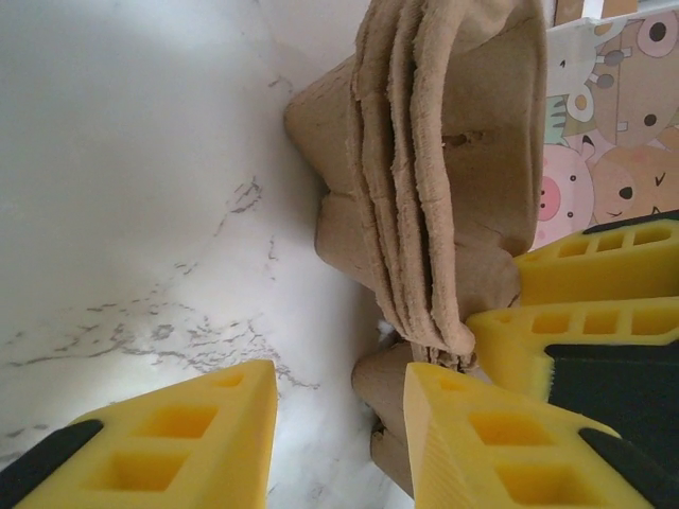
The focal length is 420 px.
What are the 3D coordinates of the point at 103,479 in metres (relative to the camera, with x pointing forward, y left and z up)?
(0.055, 0.031, -0.030)

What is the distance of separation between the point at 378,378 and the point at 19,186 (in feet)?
0.425

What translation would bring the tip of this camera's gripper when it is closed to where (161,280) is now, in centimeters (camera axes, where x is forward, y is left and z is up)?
(0.8, 4.5, 2.3)

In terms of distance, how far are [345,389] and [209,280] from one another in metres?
0.085

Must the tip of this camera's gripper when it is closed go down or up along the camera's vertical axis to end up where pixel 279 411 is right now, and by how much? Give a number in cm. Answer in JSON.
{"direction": "down", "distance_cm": 2.5}

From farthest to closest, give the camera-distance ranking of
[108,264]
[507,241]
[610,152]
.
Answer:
[610,152]
[507,241]
[108,264]

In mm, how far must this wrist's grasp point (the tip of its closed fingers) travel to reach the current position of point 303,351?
57

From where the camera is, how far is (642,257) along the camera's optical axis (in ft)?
0.414

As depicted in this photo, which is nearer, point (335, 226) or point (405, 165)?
point (405, 165)

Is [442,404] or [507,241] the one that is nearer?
[442,404]

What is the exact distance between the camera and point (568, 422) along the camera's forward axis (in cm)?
6.5

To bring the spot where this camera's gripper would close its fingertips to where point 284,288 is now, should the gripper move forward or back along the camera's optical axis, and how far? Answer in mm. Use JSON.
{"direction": "forward", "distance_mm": 44}

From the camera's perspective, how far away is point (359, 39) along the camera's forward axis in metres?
0.084

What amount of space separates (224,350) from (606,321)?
4.12 inches

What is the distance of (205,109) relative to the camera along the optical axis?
109 millimetres

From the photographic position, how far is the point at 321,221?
0.143m

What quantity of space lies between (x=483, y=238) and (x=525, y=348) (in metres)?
0.059

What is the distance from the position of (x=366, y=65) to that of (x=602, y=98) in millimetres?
215

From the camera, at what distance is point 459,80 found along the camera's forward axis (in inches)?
5.89

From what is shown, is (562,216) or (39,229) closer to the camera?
(39,229)

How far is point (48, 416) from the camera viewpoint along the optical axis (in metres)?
0.086

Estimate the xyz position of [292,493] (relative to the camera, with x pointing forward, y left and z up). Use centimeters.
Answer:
(15.2, 1.7, -8.9)

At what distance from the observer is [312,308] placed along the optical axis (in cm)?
15.1

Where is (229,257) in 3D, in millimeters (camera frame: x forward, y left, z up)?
(120, 31, -1)

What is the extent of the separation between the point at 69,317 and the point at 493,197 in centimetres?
14.6

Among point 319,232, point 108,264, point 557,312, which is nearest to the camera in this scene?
point 108,264

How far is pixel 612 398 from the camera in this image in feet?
0.315
